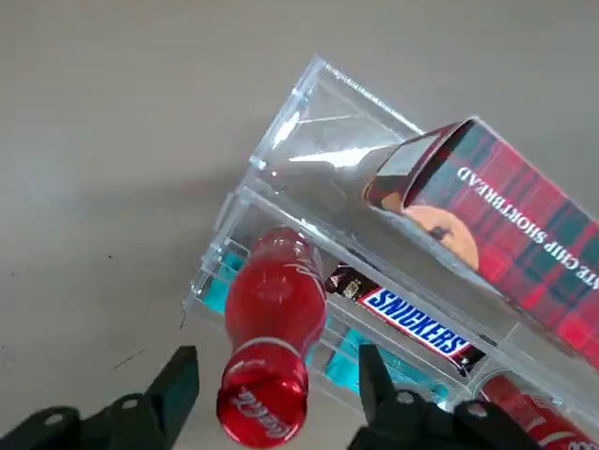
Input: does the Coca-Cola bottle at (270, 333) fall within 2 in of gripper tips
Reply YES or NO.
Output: YES.
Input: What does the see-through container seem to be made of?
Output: Clear plastic
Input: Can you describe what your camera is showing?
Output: Two black gripper fingers are near a clear container holding a red Coca-Cola bottle, a Snickers bar, a plaid shortbread box and another red drink container, all on a plain grayish surface.
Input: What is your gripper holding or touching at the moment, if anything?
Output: Nothing that can be seen
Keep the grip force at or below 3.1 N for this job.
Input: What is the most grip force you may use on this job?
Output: I may use at most 3.1 N of grip force.
